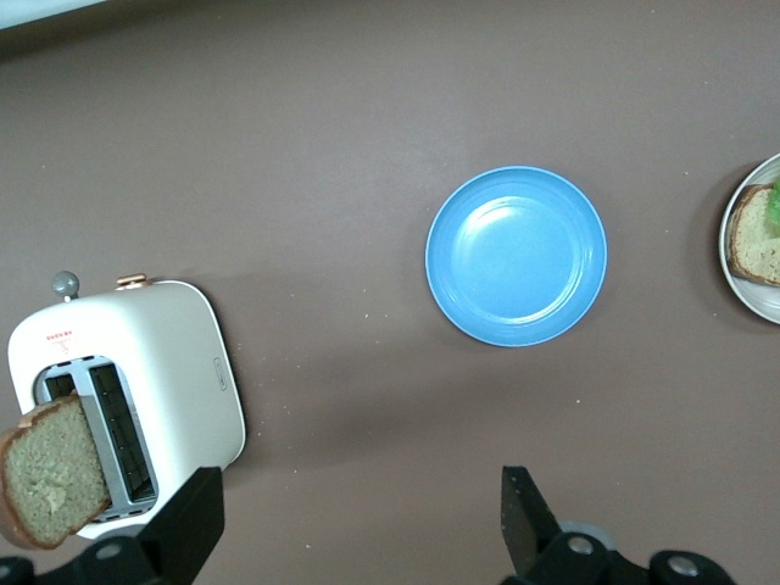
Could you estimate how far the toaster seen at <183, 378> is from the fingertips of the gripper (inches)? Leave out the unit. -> 13.5
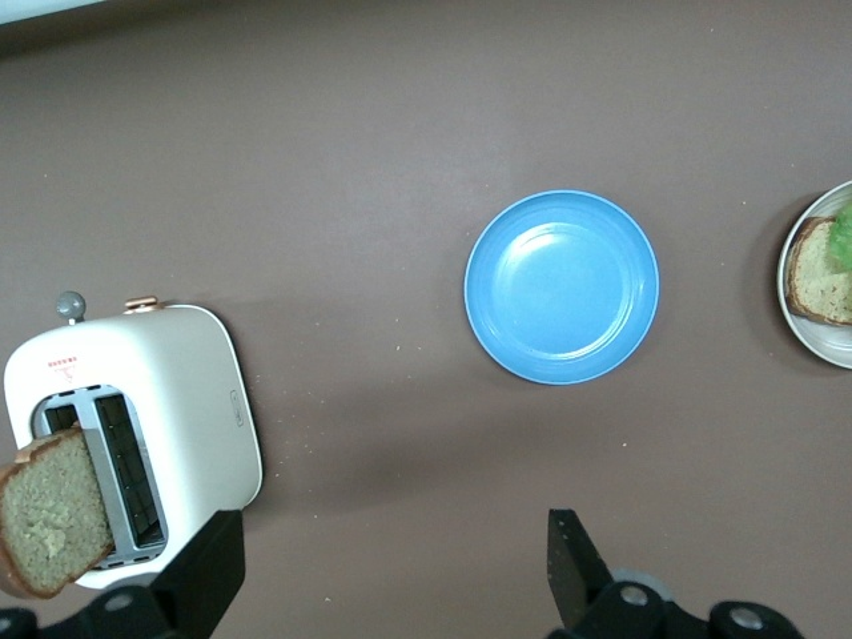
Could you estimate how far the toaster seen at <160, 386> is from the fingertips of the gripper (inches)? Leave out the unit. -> 12.6
